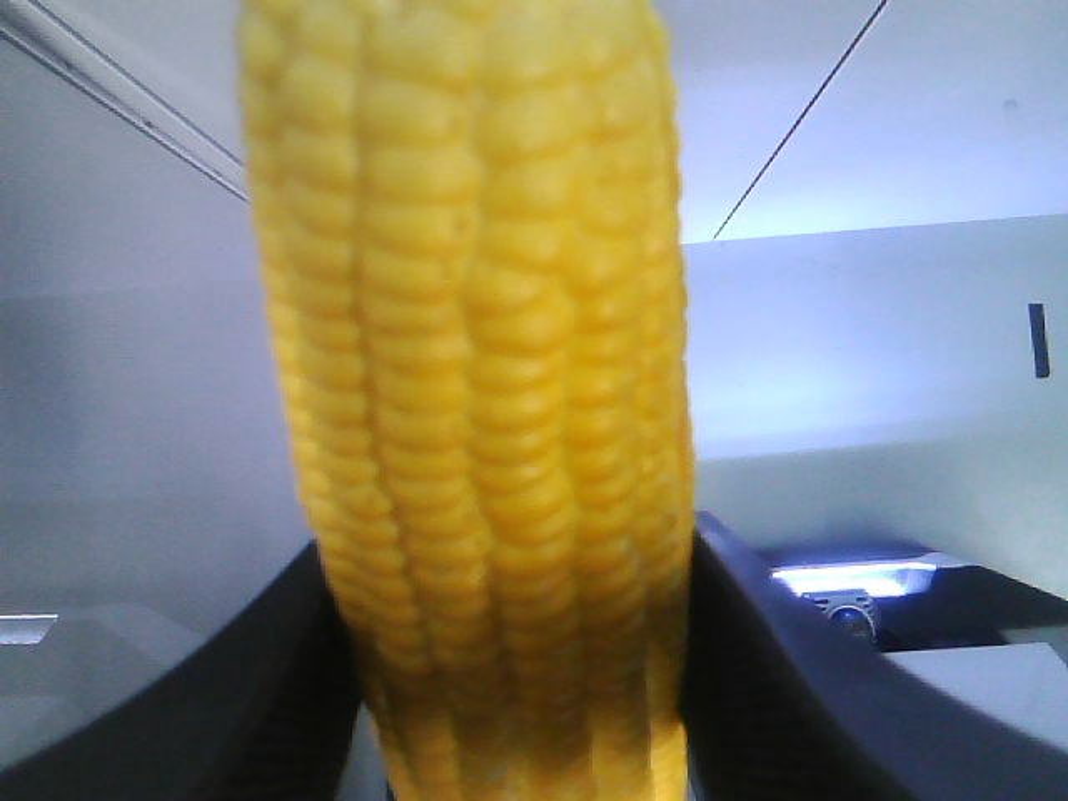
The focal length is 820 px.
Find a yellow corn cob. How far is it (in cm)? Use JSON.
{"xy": [464, 179], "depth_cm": 7.1}
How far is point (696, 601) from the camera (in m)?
0.097
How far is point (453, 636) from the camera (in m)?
0.088
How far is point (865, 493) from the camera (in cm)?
108.3
